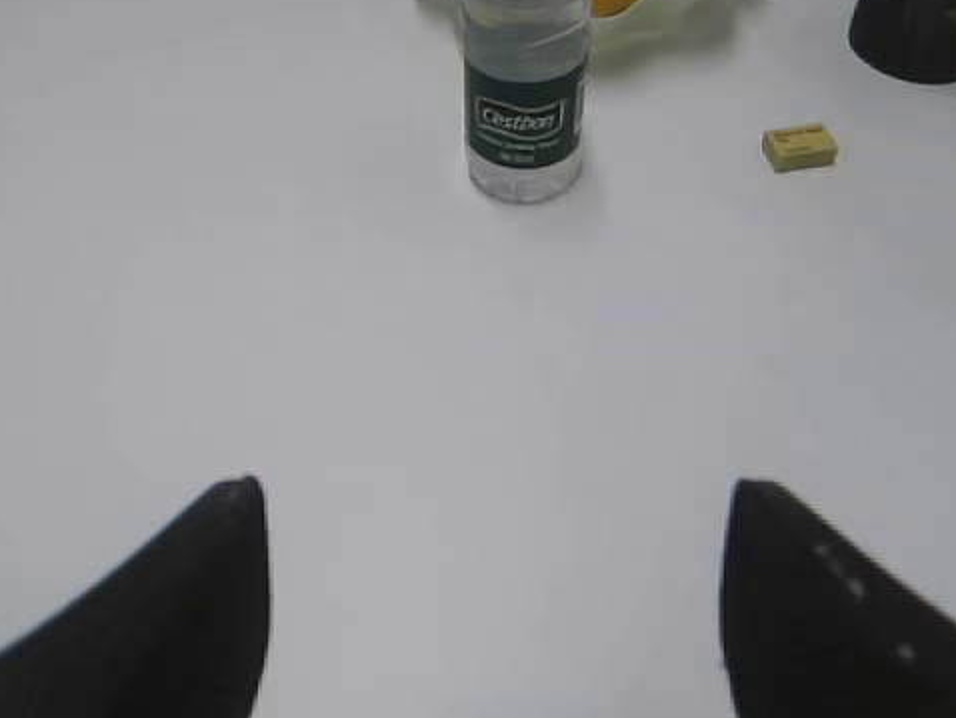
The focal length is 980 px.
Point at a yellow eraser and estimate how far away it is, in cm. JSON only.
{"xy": [805, 147], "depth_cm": 49.6}
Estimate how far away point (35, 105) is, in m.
0.55
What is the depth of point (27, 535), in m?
0.37
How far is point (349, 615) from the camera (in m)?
0.34
